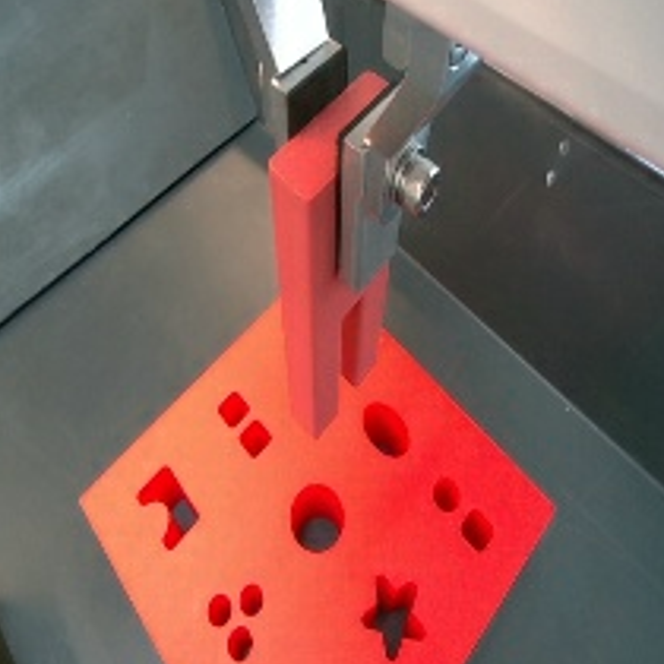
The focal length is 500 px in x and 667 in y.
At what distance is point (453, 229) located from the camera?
44.1 cm

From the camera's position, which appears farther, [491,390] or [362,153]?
[491,390]

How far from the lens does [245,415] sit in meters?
0.38

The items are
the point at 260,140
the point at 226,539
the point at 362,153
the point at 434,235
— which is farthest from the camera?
the point at 260,140

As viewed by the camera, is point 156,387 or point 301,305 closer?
point 301,305

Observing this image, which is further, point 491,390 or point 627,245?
point 491,390

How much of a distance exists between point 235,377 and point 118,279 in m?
0.18

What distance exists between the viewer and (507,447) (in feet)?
1.32

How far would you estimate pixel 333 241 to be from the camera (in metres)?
0.13

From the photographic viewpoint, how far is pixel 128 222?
0.51 metres

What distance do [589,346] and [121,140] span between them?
45.8 cm

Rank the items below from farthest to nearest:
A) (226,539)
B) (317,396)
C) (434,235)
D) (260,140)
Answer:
(260,140) > (434,235) > (226,539) > (317,396)

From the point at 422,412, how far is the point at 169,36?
0.40 meters

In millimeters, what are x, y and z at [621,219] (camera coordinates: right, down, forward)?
(192, -56, 335)

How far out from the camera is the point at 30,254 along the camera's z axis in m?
0.46

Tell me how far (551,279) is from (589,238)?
42mm

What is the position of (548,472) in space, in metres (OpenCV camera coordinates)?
(0.170, 0.083, 0.393)

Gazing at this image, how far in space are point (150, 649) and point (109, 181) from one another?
33.8 cm

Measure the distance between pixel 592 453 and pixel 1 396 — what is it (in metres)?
0.50

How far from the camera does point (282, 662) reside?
11.35 inches

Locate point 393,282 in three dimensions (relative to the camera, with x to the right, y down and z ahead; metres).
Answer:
(0.058, -0.035, 0.474)

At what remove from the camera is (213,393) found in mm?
366

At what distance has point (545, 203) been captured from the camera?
37.1cm
